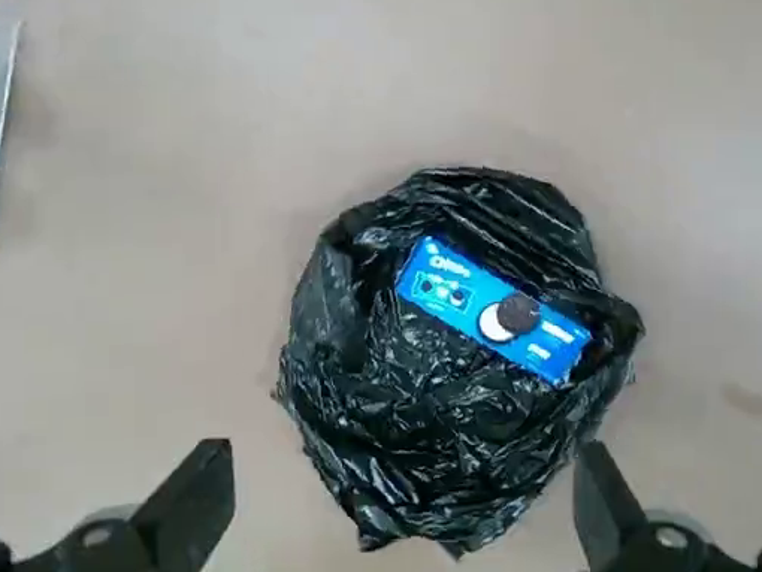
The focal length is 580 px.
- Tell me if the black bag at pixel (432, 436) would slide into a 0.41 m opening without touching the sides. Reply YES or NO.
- YES
